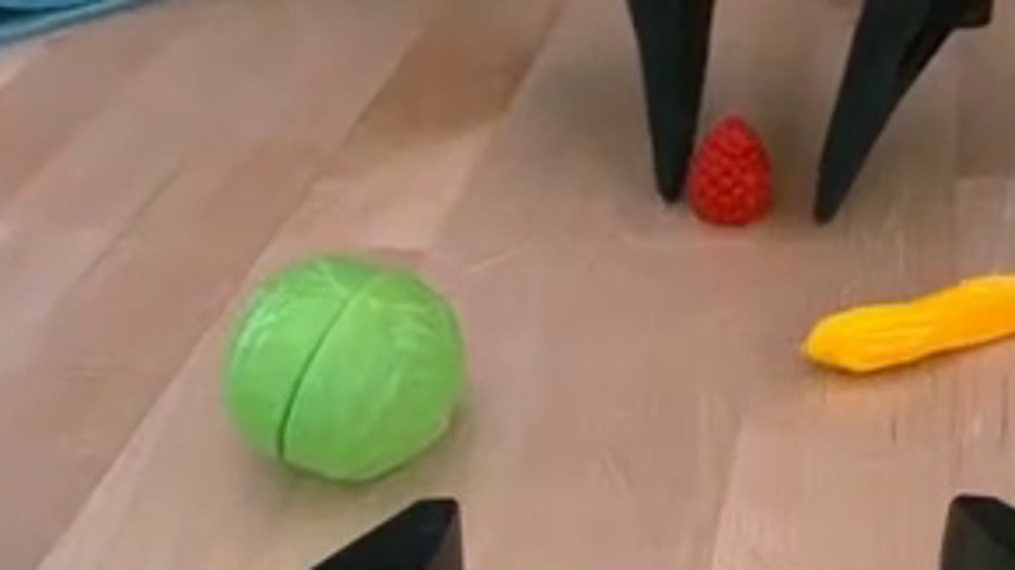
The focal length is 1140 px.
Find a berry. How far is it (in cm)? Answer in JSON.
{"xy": [733, 166], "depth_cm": 30.3}
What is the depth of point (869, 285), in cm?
28.8
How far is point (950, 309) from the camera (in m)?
0.26
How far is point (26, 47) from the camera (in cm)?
42.3
